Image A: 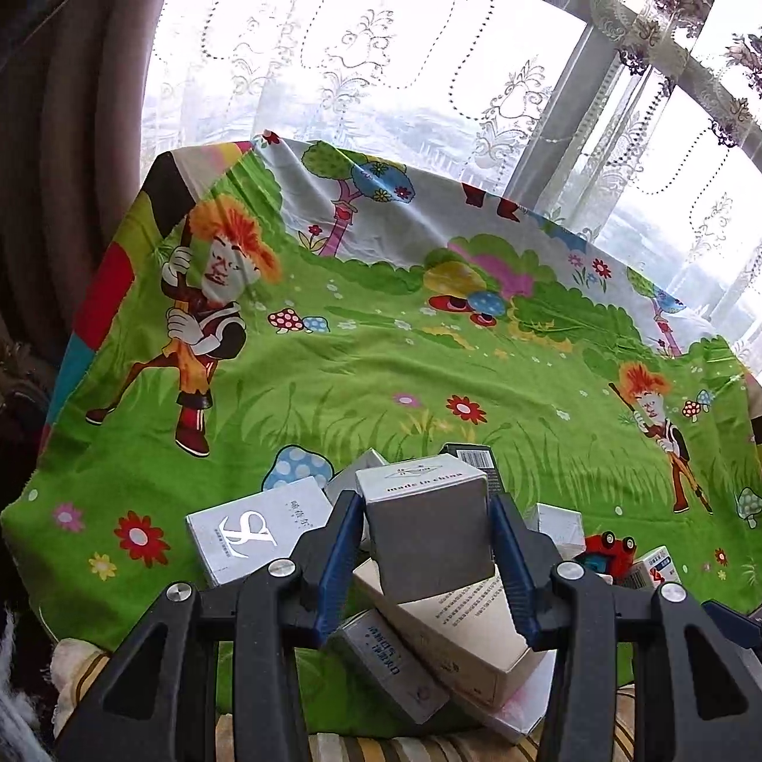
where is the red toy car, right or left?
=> right
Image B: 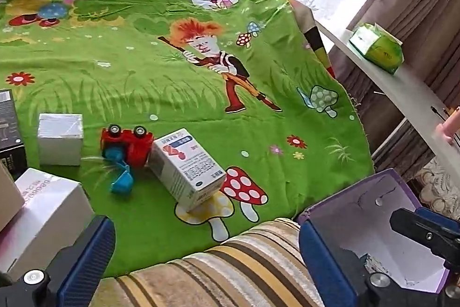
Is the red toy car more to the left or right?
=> left
